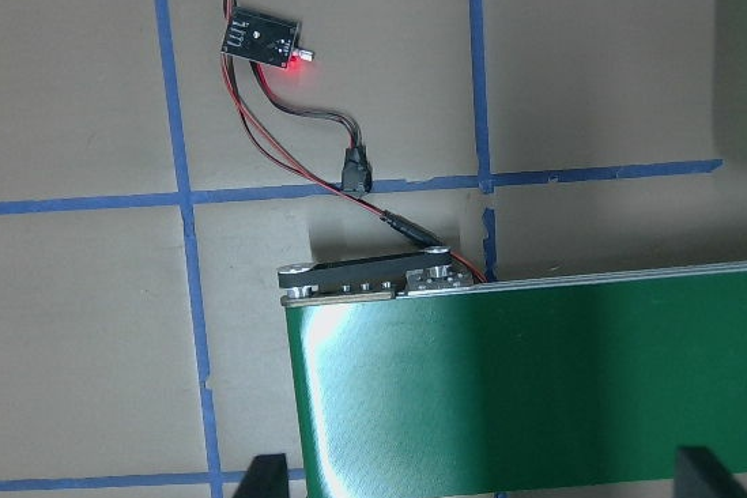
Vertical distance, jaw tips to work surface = 35.1 cm
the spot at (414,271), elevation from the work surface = 4.7 cm
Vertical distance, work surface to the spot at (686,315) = 7.6 cm
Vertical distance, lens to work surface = 50.2 cm
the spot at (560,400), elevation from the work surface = 7.7 cm
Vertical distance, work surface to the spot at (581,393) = 7.7 cm
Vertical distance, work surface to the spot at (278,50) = 1.5 cm
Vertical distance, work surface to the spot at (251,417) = 0.0 cm
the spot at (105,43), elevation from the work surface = 0.0 cm
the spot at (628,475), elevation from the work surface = 7.7 cm
